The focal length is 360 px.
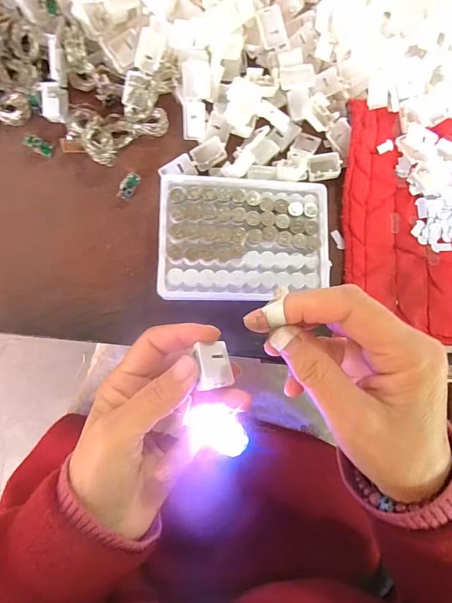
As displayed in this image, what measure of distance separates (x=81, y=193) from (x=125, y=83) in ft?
0.308

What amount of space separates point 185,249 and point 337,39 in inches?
8.36

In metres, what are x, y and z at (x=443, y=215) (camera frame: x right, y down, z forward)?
(0.189, -0.074, 0.313)

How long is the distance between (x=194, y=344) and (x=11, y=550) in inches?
5.56

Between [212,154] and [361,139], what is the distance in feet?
0.406

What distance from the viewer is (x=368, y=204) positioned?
1.013 feet

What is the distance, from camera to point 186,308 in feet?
0.948

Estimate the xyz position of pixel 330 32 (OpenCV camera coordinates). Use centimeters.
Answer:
(8.5, -21.6, 29.2)

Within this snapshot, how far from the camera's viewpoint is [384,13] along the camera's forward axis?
0.293 meters

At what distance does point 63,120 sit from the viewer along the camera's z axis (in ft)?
0.953

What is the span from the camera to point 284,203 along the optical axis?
0.281 m

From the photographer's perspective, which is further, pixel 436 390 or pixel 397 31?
pixel 397 31

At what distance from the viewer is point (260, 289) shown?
277mm

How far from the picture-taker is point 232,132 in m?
0.305

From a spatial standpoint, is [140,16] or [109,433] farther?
[140,16]

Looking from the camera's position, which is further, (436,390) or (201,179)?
(201,179)

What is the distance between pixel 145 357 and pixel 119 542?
9.8 centimetres

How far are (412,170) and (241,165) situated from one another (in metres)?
0.152

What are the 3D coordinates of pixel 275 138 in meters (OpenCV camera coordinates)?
(0.043, -0.141, 0.313)

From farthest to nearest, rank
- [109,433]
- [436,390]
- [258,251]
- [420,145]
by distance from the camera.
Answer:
[420,145]
[258,251]
[109,433]
[436,390]

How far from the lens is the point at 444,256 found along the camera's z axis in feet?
1.022

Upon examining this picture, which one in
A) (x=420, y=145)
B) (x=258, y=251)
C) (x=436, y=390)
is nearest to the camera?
(x=436, y=390)

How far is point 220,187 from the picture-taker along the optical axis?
280mm
